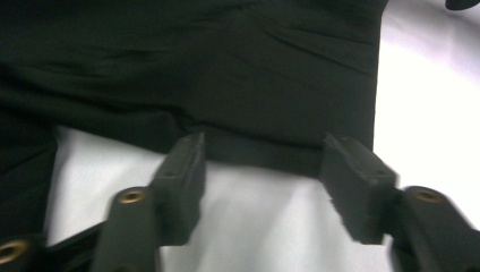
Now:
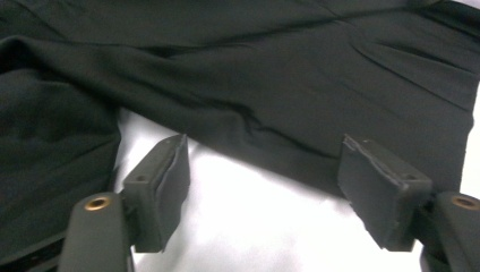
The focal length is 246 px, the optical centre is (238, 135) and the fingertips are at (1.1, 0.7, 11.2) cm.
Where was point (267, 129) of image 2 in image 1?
[201, 123]
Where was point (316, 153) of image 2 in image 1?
[255, 138]
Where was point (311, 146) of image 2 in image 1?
[250, 133]
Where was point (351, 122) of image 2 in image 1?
[278, 102]
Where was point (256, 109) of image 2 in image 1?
[187, 106]
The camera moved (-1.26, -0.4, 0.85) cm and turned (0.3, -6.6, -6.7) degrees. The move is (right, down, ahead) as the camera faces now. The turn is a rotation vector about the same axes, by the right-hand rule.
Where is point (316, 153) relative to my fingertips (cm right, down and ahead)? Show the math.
Same point in image 1: (255, 138)
Lens distortion: small
With the camera's turn undone = (255, 138) rotated by (-0.3, 6.6, 6.7) degrees = (283, 143)
Parallax in x = 283 - 316 = -33 px
Pixels from centre = 283 - 238 = 45 px
Depth = (focal length × move right - pixels from centre × move ahead) / parallax = (246 × (-1.26) - 45 × 0.85) / (-33) = (-309.96 - 38.25) / (-33) = -348.21 / (-33) = 10.6 cm
Right of the camera = (x - centre x) × depth / focal length = (316 - 238) × 10.6 / 246 = 3.4 cm
Down from the camera = (y - centre y) × depth / focal length = (153 - 135) × 10.6 / 246 = 0.8 cm
From the fingertips = (right, down, depth) - fingertips = (3.4, 0.8, 10.6) - (1.1, 0.7, 11.2) = (2.3, 0.1, -0.6) cm
Between the fingers? maybe
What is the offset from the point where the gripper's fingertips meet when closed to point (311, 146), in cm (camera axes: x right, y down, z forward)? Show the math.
Same point in image 1: (250, 133)
Lens distortion: small
With the camera's turn undone = (250, 133) rotated by (-0.3, 6.6, 6.7) degrees = (279, 137)
Parallax in x = 279 - 311 = -32 px
Pixels from centre = 279 - 238 = 41 px
Depth = (focal length × move right - pixels from centre × move ahead) / parallax = (246 × (-1.26) - 41 × 0.85) / (-32) = (-309.96 - 34.85) / (-32) = -344.81 / (-32) = 10.8 cm
Right of the camera = (x - centre x) × depth / focal length = (311 - 238) × 10.8 / 246 = 3.2 cm
Down from the camera = (y - centre y) × depth / focal length = (146 - 135) × 10.8 / 246 = 0.5 cm
From the fingertips = (right, down, depth) - fingertips = (3.2, 0.5, 10.8) - (1.1, 0.7, 11.2) = (2.1, -0.2, -0.4) cm
Between the fingers? maybe
